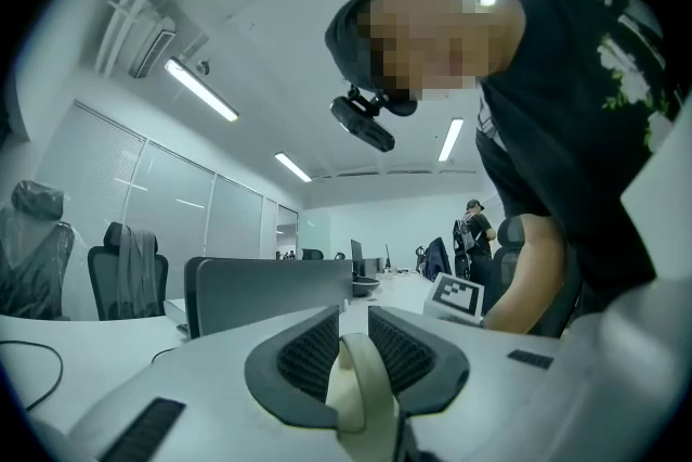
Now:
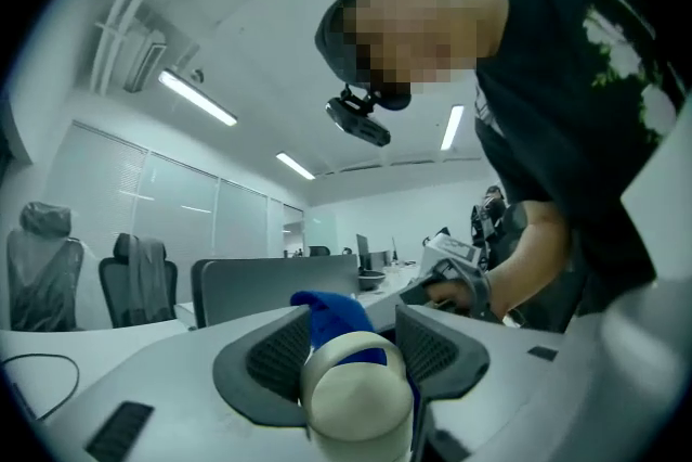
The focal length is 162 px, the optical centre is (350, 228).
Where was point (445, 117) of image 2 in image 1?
[444, 130]
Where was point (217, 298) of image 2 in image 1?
[211, 297]
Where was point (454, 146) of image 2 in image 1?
[451, 158]
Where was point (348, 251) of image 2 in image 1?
[341, 255]
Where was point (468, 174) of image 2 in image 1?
[462, 186]
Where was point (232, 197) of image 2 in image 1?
[227, 194]
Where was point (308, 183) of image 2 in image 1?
[304, 185]
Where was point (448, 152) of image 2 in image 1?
[445, 163]
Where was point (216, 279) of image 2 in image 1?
[211, 277]
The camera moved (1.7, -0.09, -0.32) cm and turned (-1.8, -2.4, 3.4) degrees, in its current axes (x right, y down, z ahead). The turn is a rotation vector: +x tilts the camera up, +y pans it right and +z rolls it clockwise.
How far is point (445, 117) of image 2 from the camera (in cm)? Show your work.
Same point in image 1: (444, 130)
Lens distortion: too large to triangulate
Depth ≈ 258.8 cm
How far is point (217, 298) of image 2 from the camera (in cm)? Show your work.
Same point in image 1: (211, 297)
Lens distortion: too large to triangulate
Depth ≈ 19.2 cm
